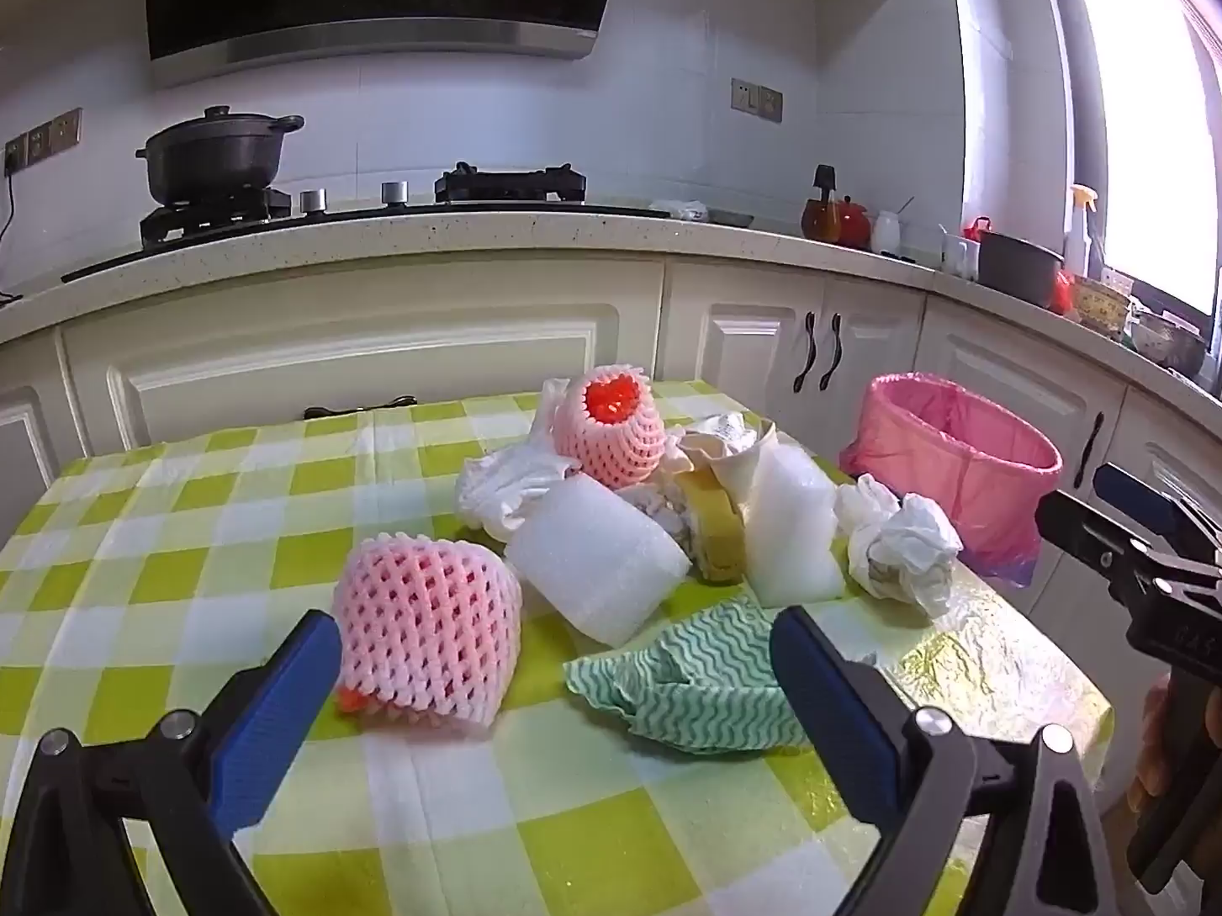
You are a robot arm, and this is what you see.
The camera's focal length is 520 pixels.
With the black pot at pixel (224, 153) as the destination, does the green wavy cloth at pixel (700, 692) travel closer to the camera or farther from the camera?
Farther

From the viewpoint of the camera, is the black pot at pixel (224, 153) to the right or left of the green wavy cloth at pixel (700, 692)?
Left

Compared with the black pot at pixel (224, 153), is the green wavy cloth at pixel (700, 692) down or up in the picture?
Down

To end up at the white foam block at pixel (589, 552), does the black pot at pixel (224, 153) have to move farther from the camera or closer to it?
Closer

Against the white foam block at pixel (589, 552), is the green wavy cloth at pixel (700, 692) down or up in the picture?
Down

In this photo, with respect to the white foam block at pixel (589, 552), does the black pot at pixel (224, 153) appear left or right?
Left

